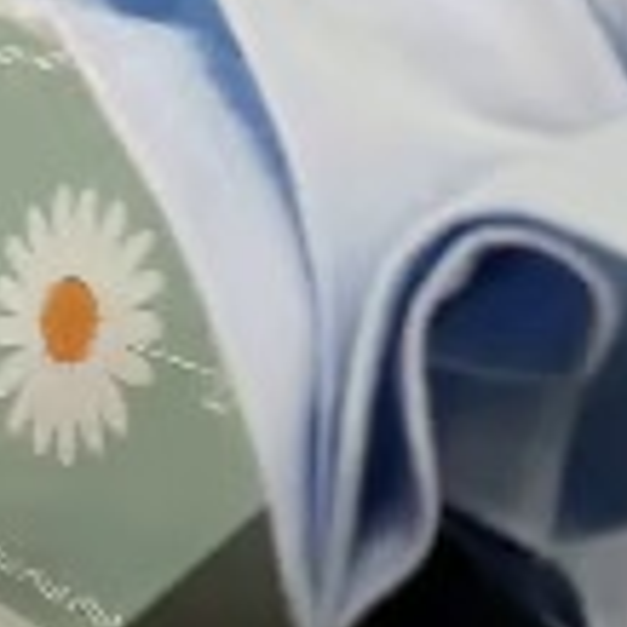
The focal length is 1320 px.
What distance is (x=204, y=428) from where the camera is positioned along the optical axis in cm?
53.5

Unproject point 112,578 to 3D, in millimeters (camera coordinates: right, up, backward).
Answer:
(-85, -112, -565)

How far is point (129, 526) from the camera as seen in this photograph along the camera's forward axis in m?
0.56

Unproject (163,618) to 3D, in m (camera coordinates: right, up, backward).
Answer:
(-0.016, -0.033, -0.144)

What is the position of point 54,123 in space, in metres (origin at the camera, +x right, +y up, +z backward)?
(-0.120, 0.088, -0.611)

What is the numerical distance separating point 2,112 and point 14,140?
18 mm

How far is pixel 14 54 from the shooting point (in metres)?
0.64

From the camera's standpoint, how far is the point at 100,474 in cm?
57.5

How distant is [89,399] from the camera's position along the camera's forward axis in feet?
1.92

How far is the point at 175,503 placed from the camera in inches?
21.38

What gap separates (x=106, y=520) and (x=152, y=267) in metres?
0.11

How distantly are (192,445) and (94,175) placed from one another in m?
0.14

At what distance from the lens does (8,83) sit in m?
0.64

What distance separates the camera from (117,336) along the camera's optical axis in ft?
1.88

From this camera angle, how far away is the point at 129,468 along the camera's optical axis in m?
0.56
